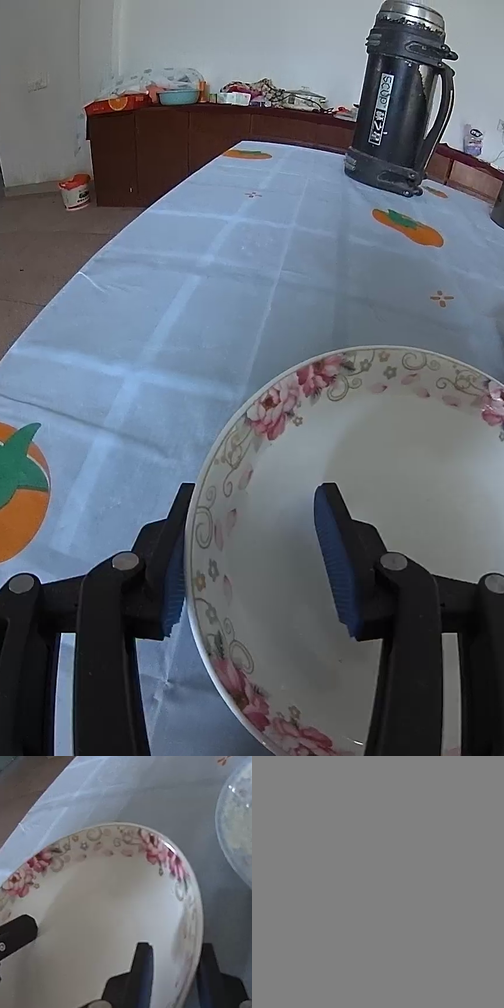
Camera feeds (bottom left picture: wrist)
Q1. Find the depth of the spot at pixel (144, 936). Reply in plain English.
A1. It's 15.7 cm away.

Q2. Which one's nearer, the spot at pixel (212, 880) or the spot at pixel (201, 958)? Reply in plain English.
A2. The spot at pixel (201, 958) sits closer.

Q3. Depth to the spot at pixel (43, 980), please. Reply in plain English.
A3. 17.2 cm, roughly.

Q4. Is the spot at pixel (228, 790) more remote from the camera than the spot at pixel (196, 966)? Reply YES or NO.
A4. YES

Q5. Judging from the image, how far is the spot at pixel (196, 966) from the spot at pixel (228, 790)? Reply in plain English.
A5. Close to 11.1 cm.

